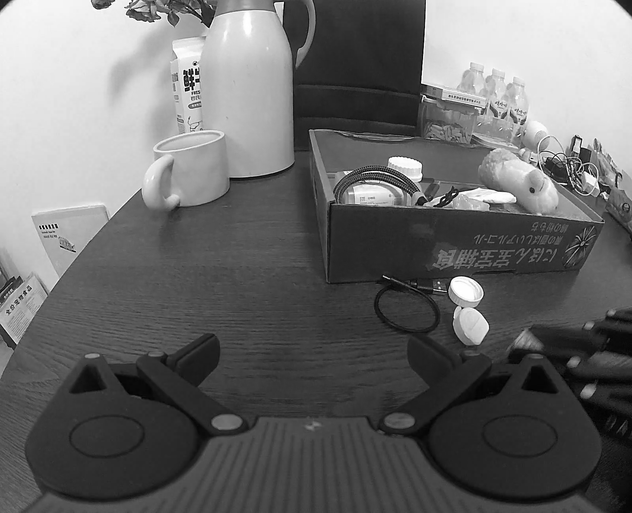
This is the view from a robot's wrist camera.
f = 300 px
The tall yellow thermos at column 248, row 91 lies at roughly 32.8 cm from the camera.
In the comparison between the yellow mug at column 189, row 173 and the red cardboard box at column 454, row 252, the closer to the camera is the red cardboard box.
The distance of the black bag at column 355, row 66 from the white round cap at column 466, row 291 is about 42.4 cm.
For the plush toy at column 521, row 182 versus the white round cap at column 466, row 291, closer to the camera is the white round cap.
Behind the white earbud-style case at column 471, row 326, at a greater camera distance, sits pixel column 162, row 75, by 32.0 cm.
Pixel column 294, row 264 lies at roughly 24.8 cm from the camera.
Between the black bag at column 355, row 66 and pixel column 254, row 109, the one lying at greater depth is the black bag at column 355, row 66.
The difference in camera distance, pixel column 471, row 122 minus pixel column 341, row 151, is 7.6 cm.
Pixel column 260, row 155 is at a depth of 38.2 cm.
